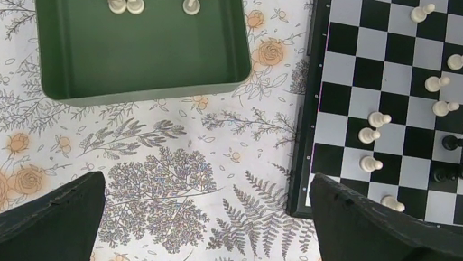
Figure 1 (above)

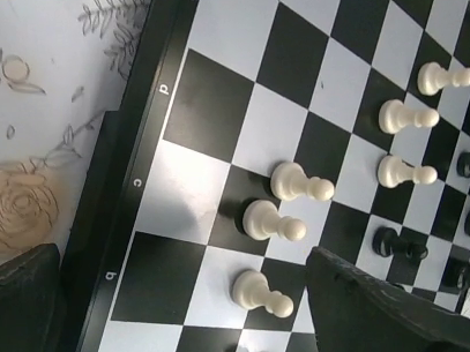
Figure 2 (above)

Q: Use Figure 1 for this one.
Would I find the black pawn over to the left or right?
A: right
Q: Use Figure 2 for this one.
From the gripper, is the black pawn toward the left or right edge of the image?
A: right
